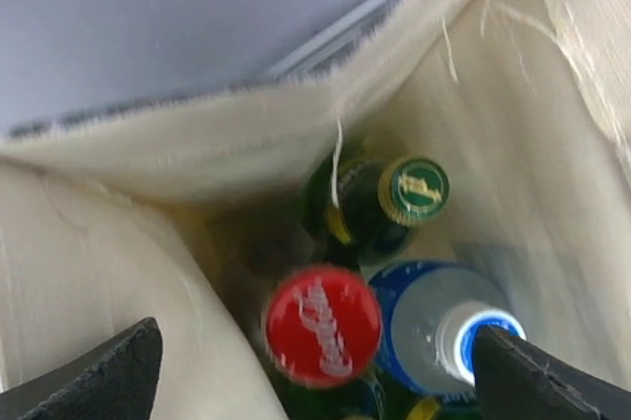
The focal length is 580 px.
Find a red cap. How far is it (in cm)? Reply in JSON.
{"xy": [322, 317], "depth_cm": 13.3}
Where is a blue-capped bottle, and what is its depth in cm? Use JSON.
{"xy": [437, 302], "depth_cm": 24.3}
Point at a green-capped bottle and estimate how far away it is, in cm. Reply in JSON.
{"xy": [387, 198], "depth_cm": 23.5}
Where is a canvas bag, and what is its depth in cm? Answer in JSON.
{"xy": [544, 62], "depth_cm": 15.5}
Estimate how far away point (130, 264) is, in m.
0.144
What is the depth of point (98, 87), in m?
0.276
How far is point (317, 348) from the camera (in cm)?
13.3
